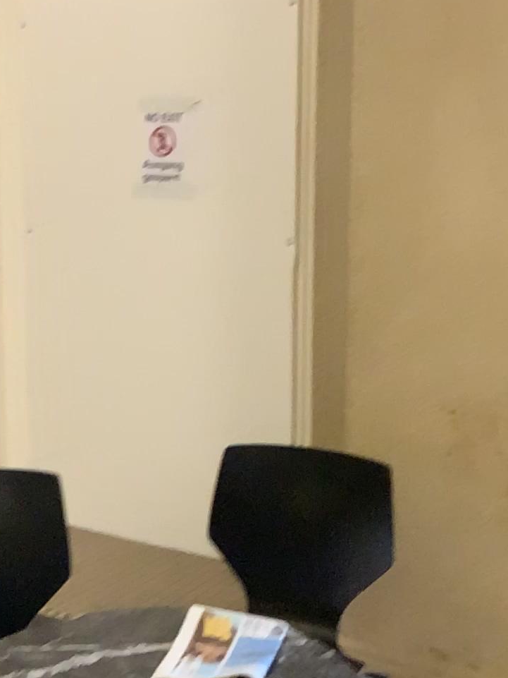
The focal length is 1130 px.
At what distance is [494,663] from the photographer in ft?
8.67

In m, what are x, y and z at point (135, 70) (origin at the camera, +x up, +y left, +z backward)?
(0.96, 0.43, -4.05)

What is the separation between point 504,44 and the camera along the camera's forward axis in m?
2.44

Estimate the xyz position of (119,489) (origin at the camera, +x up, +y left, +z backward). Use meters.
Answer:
(-0.58, 0.52, -4.34)

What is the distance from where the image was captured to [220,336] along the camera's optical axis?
13.2 ft

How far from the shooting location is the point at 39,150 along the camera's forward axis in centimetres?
430

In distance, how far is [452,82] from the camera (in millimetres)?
2508

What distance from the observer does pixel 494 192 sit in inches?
98.4

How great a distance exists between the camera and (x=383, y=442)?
273 centimetres

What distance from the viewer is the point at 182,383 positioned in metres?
4.13

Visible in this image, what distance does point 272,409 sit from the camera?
12.9 ft

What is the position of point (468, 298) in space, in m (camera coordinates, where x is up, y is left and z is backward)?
(0.09, -0.48, -2.57)
